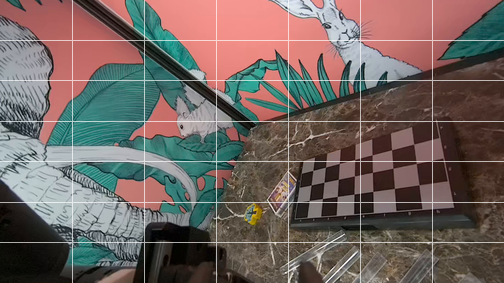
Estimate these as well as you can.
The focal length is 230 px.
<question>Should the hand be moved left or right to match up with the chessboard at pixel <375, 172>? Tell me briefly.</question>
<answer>Right, as far as I can tell.</answer>
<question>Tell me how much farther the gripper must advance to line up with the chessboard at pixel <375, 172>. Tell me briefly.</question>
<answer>Looks like 252 mm.</answer>
